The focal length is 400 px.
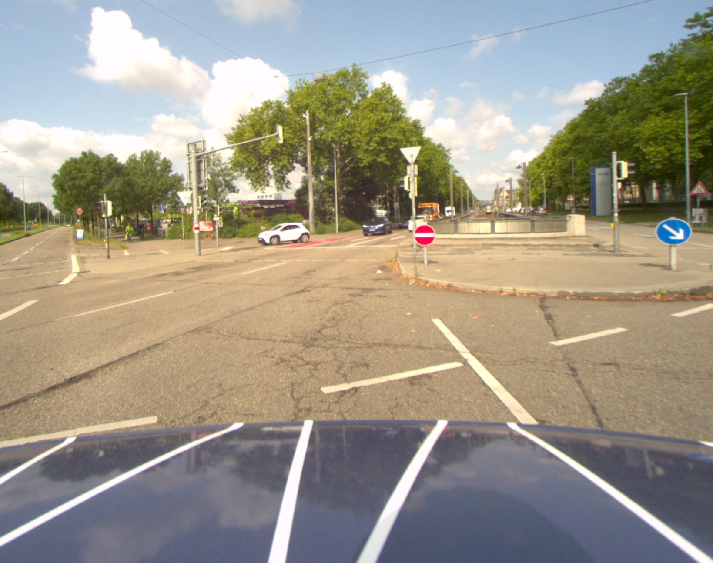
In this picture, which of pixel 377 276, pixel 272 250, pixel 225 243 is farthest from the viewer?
pixel 225 243

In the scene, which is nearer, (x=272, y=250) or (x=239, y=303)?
(x=239, y=303)

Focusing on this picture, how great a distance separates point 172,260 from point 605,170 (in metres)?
49.2

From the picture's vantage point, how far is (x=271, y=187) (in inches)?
1446

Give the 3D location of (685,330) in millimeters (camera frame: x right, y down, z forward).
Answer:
(4729, 652, 6606)

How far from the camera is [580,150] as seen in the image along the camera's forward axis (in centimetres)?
6421

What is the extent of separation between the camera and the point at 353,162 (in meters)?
40.3

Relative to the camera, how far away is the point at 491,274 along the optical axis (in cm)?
1105

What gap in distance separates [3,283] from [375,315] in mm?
13282

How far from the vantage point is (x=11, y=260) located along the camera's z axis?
20.6 metres

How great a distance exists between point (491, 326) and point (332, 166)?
38.0 meters

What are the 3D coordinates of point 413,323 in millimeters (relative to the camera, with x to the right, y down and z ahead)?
(938, 707, 7421)

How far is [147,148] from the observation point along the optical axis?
130 feet

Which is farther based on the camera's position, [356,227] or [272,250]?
[356,227]

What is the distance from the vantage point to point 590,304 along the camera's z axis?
8.07 metres

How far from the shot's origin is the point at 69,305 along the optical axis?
8812mm

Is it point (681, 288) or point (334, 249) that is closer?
point (681, 288)

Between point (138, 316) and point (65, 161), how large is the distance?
33.7m

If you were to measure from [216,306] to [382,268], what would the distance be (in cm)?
666

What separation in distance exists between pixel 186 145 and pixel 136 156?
83.0ft

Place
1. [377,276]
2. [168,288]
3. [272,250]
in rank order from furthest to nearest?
[272,250] > [377,276] > [168,288]

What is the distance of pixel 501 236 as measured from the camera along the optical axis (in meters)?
18.9

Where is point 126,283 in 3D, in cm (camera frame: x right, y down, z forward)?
(-725, 11, 1175)
